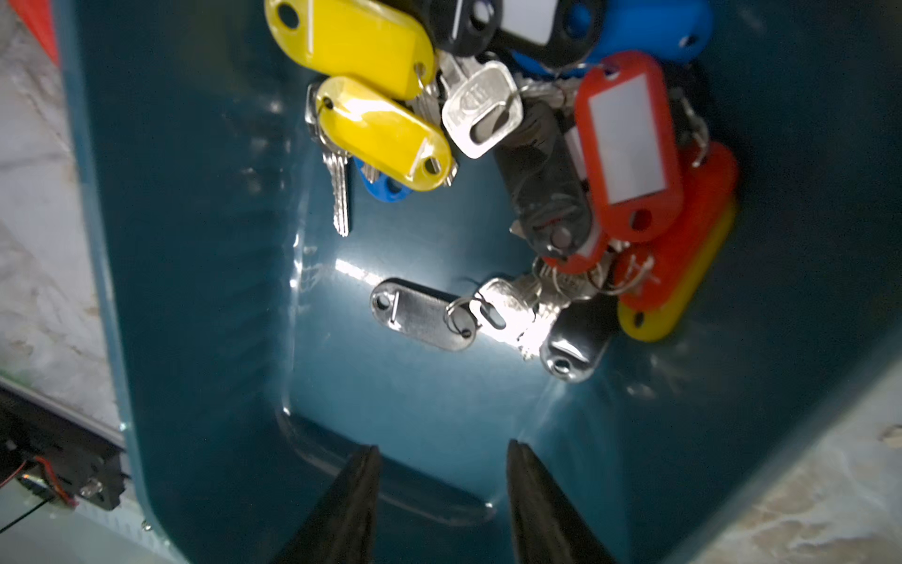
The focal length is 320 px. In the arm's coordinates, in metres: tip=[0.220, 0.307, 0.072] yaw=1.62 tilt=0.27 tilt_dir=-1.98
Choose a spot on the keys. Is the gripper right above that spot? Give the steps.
Keys: at (537, 146)
Where the gripper would land: (474, 360)
Gap right in the picture ≈ 0.018 m
Gap up in the picture ≈ 0.083 m
Picture right, in the arm's axes = (cos(yaw), sin(yaw)) = (cos(1.62), sin(1.62)) = (-0.049, 0.999)
Picture up, in the arm's axes = (-sin(yaw), cos(yaw)) = (-0.999, -0.049)
Move = gap right × picture right + gap up × picture up = 0.018 × (-0.049, 0.999) + 0.083 × (-0.999, -0.049) = (-0.084, 0.014) m
New position = tip + move = (0.220, 0.307) + (-0.084, 0.014) = (0.136, 0.321) m
Length of the move = √((-0.084)² + 0.014²) = 0.085 m
Lined up (within 0.02 m)? 0.085 ≥ 0.02, so no
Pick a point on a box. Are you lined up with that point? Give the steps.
Box: at (195, 245)
Where the gripper would land: (474, 360)
Gap right in the picture ≈ -0.086 m
Gap up in the picture ≈ 0.054 m
Picture right, in the arm's axes = (cos(yaw), sin(yaw)) = (cos(1.62), sin(1.62)) = (-0.049, 0.999)
Picture up, in the arm's axes = (-sin(yaw), cos(yaw)) = (-0.999, -0.049)
Move = gap right × picture right + gap up × picture up = -0.086 × (-0.049, 0.999) + 0.054 × (-0.999, -0.049) = (-0.050, -0.089) m
New position = tip + move = (0.220, 0.307) + (-0.050, -0.089) = (0.170, 0.218) m
Length of the move = √((-0.050)² + (-0.089)²) = 0.102 m
Lined up (within 0.02 m)? 0.102 ≥ 0.02, so no
